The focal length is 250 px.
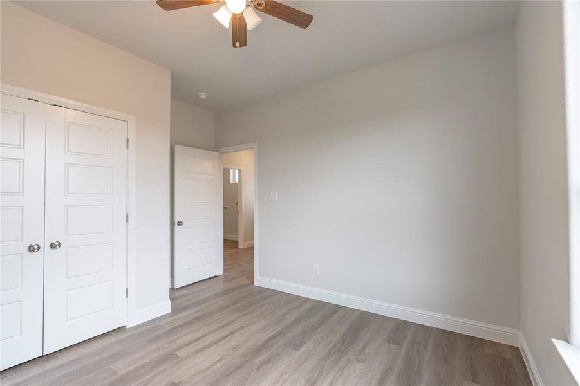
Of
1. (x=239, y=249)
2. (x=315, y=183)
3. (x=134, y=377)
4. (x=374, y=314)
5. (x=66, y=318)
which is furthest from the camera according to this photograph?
(x=239, y=249)

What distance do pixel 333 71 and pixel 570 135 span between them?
2.36 metres

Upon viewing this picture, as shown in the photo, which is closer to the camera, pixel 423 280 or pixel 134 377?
pixel 134 377

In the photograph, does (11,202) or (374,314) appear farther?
(374,314)

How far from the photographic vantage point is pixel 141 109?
2.77 meters

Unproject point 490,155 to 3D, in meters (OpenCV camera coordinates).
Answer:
(1.85, -0.35, 2.32)

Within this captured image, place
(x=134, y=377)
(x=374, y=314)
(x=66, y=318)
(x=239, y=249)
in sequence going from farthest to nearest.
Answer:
(x=239, y=249) > (x=374, y=314) > (x=66, y=318) > (x=134, y=377)

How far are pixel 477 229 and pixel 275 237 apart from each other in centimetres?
244

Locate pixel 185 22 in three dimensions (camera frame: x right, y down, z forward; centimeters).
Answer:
(-92, -150, 221)

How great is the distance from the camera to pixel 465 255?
7.91ft

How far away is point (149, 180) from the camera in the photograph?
2.83 metres

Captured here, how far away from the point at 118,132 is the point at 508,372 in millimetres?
3975

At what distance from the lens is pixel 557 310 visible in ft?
4.37

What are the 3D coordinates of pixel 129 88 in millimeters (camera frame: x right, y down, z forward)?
(-1713, -1118, 2686)

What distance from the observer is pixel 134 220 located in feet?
8.80

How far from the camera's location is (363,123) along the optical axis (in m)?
3.02

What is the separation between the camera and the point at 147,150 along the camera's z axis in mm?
2814

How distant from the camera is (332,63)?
9.48ft

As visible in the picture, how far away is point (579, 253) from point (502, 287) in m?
1.34

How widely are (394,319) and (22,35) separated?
14.1ft

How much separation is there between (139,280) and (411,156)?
323cm

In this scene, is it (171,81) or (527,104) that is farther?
(171,81)

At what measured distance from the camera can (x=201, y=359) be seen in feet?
6.73
